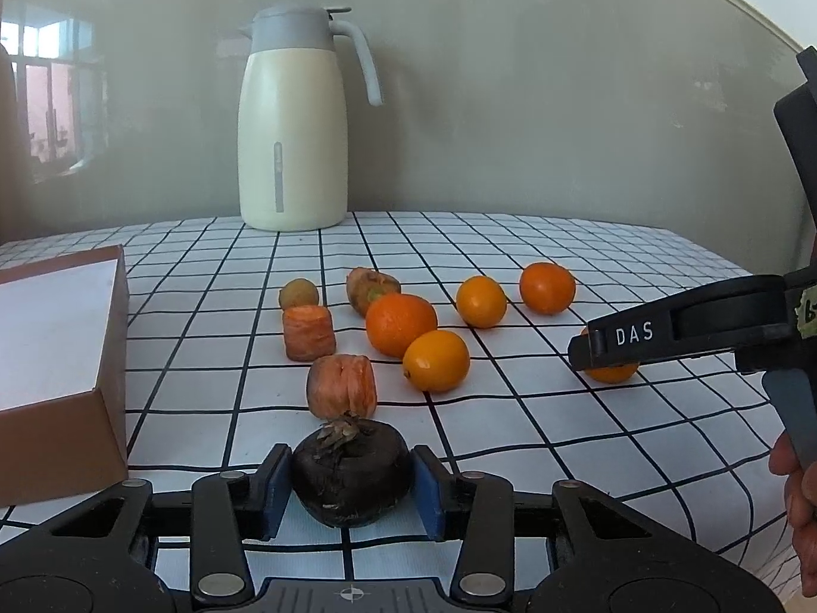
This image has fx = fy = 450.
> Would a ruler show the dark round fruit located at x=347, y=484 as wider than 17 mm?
Yes
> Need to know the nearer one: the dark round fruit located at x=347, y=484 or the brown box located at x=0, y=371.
dark round fruit
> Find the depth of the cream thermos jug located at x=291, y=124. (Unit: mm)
442
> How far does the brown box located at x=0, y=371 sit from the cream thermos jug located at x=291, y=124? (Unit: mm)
378
